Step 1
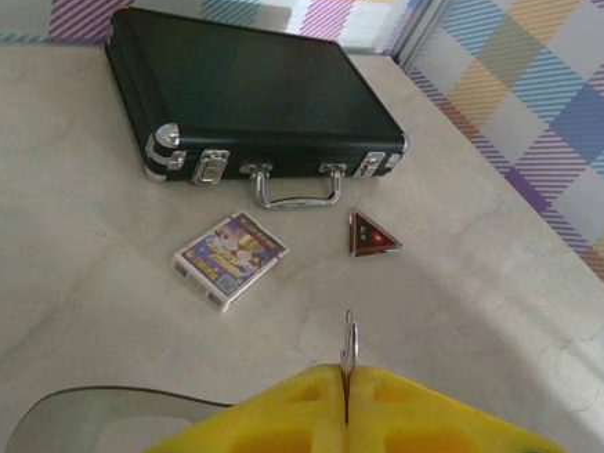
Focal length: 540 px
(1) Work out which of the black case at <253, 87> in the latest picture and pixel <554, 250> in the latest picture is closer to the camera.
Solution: the black case at <253, 87> in the latest picture
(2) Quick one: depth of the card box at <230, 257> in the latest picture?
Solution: about 46.7 cm
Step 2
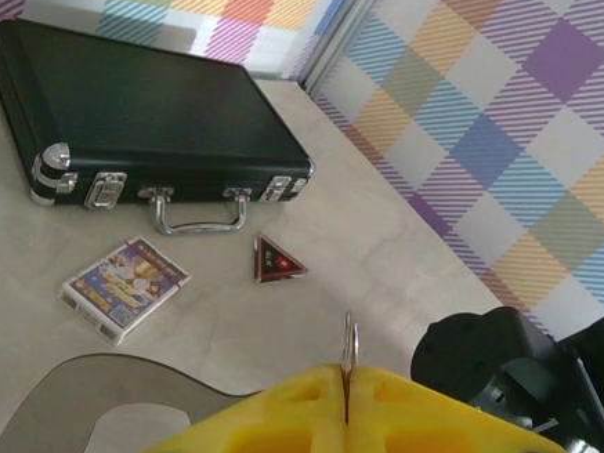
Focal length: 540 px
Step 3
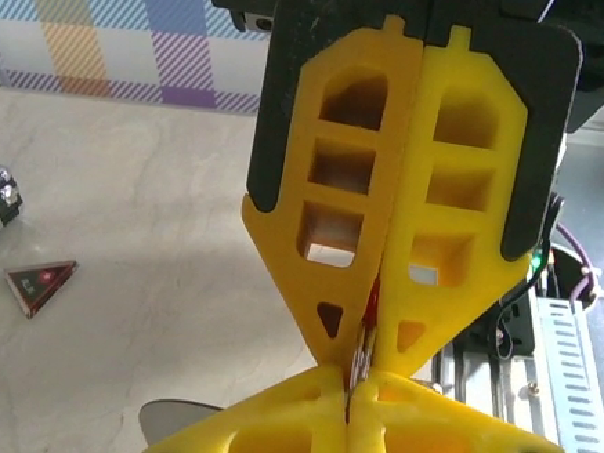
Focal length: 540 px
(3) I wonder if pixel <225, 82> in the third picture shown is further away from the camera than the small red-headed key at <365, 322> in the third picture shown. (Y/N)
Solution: Y
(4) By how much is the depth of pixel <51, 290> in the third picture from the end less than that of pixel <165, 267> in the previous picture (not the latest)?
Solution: 7.2 cm
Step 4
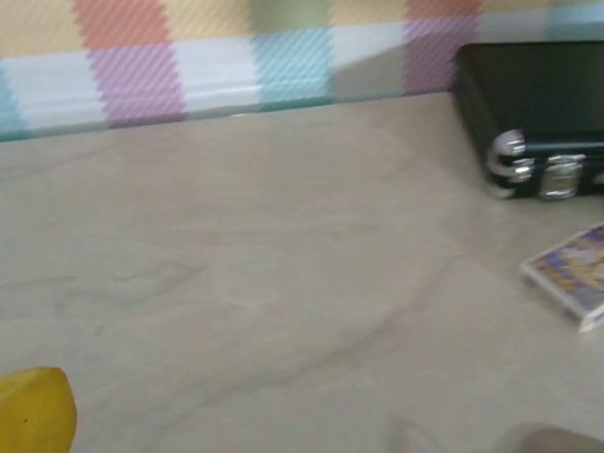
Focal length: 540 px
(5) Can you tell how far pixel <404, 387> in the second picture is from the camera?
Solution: about 8.2 cm
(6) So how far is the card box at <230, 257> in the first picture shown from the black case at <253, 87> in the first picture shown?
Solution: about 19.5 cm
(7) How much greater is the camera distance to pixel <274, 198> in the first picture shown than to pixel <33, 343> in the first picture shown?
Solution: about 18.5 cm
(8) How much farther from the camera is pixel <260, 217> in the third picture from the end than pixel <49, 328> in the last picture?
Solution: 23.2 cm
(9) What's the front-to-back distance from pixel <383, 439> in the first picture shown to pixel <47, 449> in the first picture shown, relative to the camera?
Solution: about 27.0 cm
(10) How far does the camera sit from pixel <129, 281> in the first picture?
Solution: about 43.5 cm
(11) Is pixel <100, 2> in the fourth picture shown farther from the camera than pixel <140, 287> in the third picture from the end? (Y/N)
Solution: Y
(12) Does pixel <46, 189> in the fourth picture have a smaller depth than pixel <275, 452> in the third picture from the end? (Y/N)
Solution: N
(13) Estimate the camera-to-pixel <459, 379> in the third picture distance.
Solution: about 45.3 cm
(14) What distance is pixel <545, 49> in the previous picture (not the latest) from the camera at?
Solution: about 8.5 cm
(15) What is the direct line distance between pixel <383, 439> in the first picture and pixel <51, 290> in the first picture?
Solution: about 38.5 cm
